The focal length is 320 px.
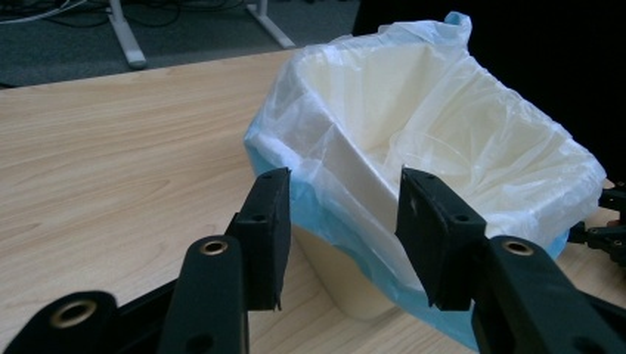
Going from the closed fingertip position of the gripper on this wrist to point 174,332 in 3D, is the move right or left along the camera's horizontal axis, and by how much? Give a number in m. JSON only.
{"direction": "left", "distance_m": 0.031}

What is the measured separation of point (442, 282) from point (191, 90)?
0.38 metres

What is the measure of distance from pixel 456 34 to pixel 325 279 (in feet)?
0.73

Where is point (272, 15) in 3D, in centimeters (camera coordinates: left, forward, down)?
(25.0, 195.3, -99.2)

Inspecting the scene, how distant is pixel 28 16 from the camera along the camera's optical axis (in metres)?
1.41

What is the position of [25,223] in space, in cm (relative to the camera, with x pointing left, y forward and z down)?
(22.1, 24.4, 3.5)

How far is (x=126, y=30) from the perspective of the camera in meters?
1.46

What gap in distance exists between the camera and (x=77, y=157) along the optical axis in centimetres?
29.1

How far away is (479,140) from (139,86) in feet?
1.18

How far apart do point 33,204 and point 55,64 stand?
54.83 inches

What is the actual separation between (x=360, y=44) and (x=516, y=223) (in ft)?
0.51

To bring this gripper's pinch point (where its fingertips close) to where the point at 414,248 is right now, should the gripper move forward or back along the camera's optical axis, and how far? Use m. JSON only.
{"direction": "back", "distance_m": 0.021}

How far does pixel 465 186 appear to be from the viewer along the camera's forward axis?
0.846ft

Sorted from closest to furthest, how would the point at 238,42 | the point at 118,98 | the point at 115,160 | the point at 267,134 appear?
1. the point at 267,134
2. the point at 115,160
3. the point at 118,98
4. the point at 238,42

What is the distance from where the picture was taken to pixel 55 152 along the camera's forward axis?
0.948 ft

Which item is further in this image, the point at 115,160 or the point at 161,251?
the point at 115,160

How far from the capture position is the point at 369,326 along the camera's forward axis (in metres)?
0.25

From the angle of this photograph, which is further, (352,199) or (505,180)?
(505,180)

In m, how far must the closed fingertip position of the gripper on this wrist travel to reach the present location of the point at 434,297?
0.05

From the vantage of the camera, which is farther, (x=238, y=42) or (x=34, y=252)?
(x=238, y=42)

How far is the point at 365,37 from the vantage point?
23.8cm

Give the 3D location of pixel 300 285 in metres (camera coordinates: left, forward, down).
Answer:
(0.010, 0.261, 0.088)

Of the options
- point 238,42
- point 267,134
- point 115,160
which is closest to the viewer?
point 267,134

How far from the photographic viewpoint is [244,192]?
30.7 centimetres

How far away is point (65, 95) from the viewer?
33.5 centimetres

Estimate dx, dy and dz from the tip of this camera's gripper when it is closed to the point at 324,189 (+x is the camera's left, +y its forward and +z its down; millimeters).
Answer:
(4, 62, -1)

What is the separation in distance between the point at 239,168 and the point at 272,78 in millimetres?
167
